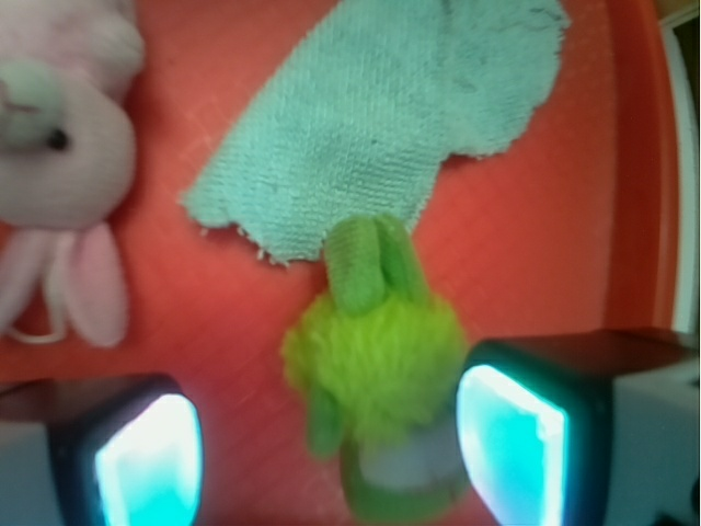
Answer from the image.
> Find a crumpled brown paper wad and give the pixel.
I can't find the crumpled brown paper wad in this picture.
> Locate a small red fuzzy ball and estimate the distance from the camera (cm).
I don't see a small red fuzzy ball.
> Find the green animal. Give the pixel, then the depth in cm.
(377, 377), 8 cm
> At which pixel can you see the teal cloth, and how far away, in cm?
(385, 110), 10 cm
